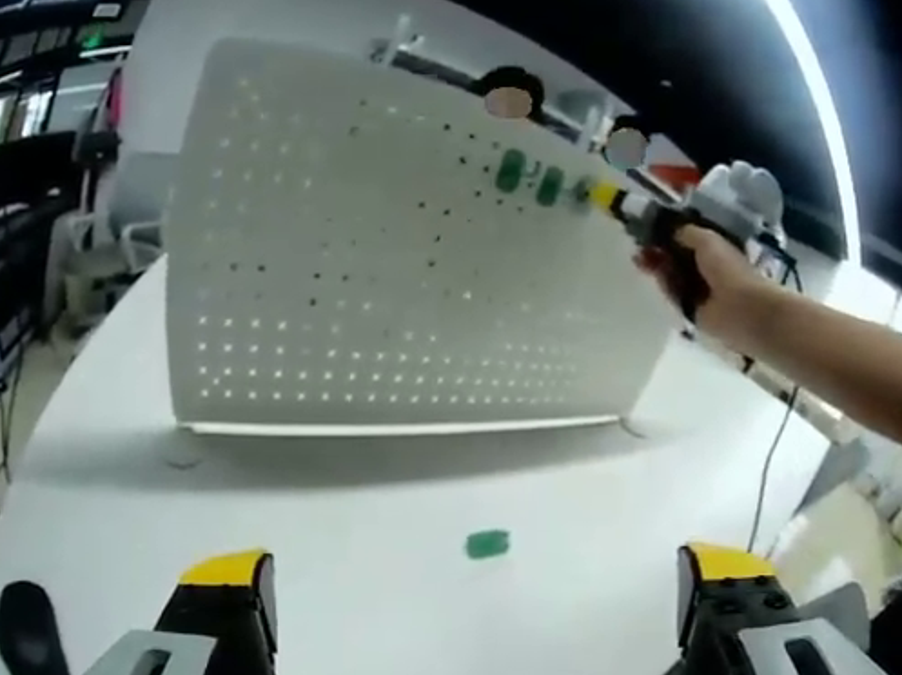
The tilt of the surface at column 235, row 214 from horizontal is 90 degrees.
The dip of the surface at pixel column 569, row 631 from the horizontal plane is 0 degrees.
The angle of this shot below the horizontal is 21 degrees.
